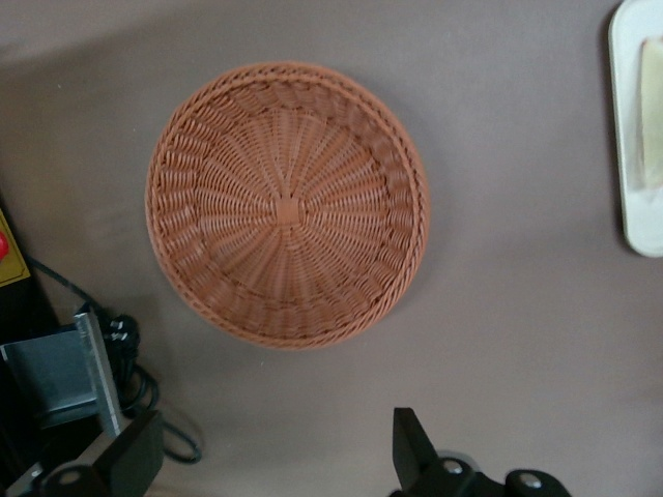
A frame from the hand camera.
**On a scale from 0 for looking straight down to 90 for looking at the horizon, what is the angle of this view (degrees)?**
Approximately 13 degrees

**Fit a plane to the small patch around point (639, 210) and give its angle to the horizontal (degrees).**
Approximately 1 degree

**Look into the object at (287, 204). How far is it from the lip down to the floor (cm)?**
Approximately 4.5 cm

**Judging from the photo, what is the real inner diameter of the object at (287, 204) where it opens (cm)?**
Approximately 27.6 cm

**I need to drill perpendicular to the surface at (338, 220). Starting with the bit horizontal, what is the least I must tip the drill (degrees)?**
Approximately 88 degrees

